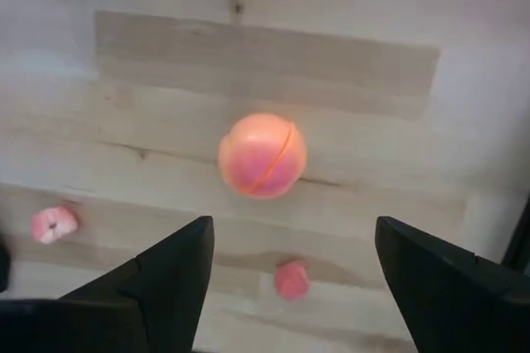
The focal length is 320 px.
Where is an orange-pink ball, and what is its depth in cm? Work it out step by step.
Pixel: (262, 155)
Opposite edges: (218, 155), (306, 155)
Apparent size = 306 - 218 = 88 px
Physical size ~ 5.2 cm
Depth = focal length * physical size / apparent size = 320 * 5.2 / 88 = 18.9 cm
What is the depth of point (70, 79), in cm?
22.0
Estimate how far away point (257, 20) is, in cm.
19.4
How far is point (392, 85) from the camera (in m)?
0.20
